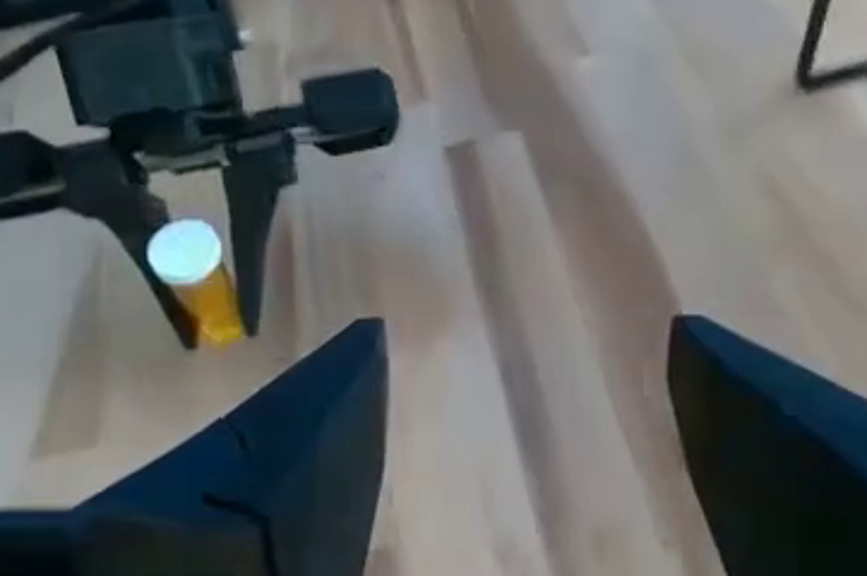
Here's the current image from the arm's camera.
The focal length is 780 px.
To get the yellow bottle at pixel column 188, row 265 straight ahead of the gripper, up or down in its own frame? Down.
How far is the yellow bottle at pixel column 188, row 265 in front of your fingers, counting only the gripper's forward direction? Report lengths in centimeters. 17.4 centimeters.
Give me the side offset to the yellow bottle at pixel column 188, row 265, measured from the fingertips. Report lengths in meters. Left by 0.117 meters.
